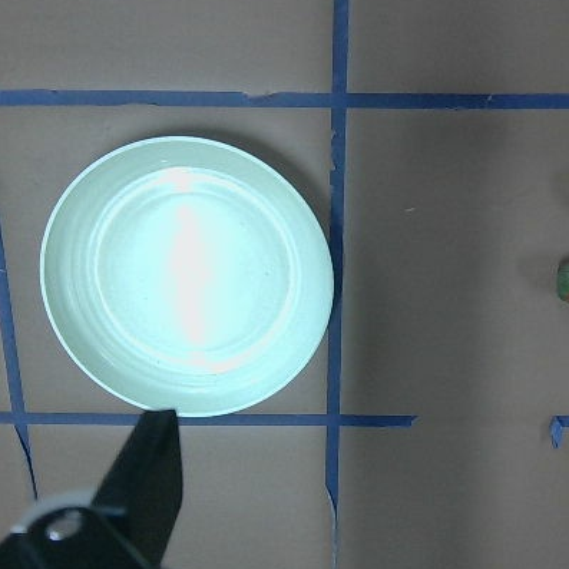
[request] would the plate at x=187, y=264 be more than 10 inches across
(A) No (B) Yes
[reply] A
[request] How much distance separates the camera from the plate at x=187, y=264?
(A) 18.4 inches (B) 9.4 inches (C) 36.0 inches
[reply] A
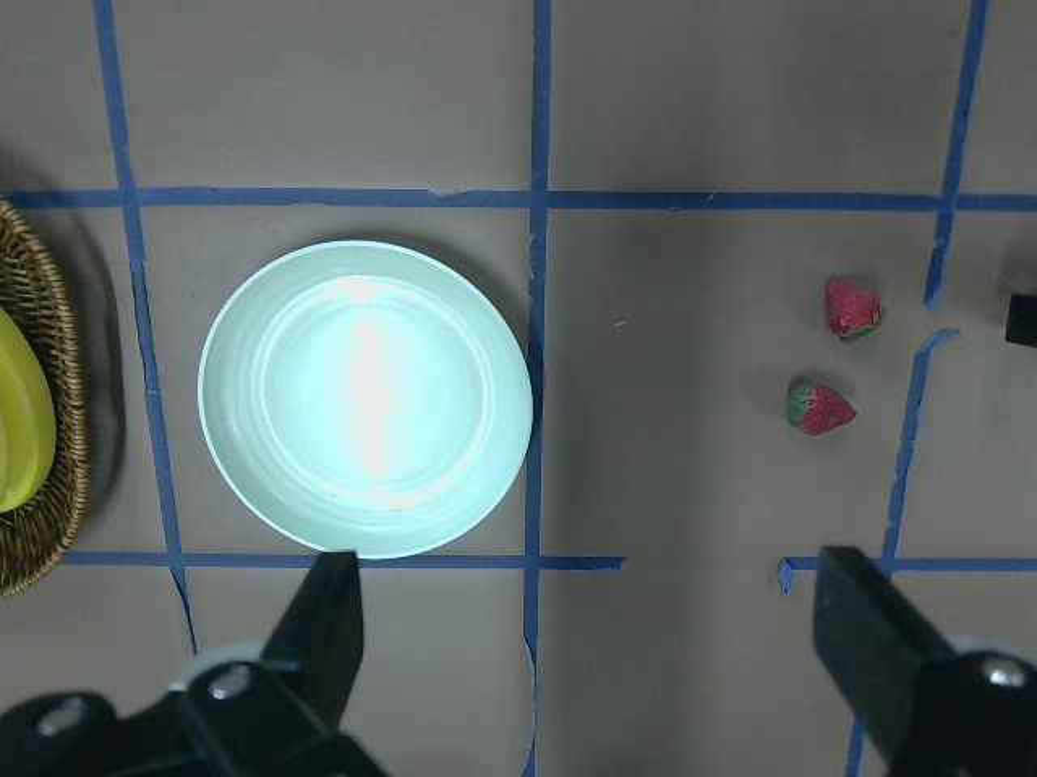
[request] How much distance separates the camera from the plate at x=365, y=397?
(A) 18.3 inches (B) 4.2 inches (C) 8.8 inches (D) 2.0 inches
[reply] A
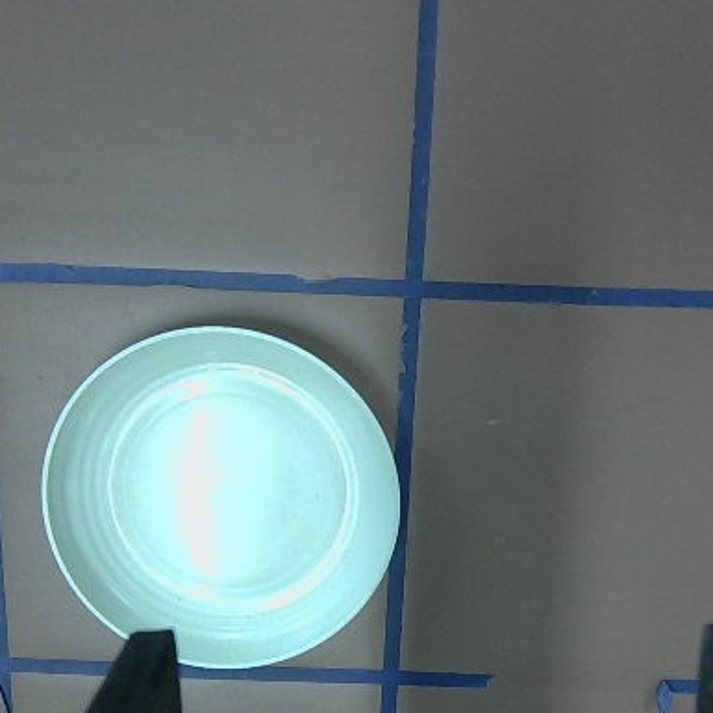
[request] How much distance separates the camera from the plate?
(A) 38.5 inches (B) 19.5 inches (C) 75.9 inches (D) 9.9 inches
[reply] B
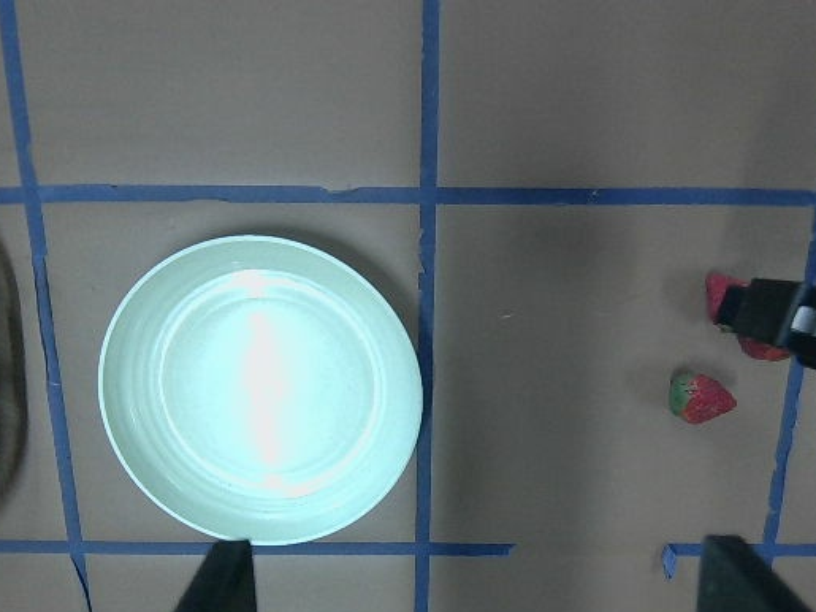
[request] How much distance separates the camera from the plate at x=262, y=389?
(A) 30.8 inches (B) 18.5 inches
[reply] B
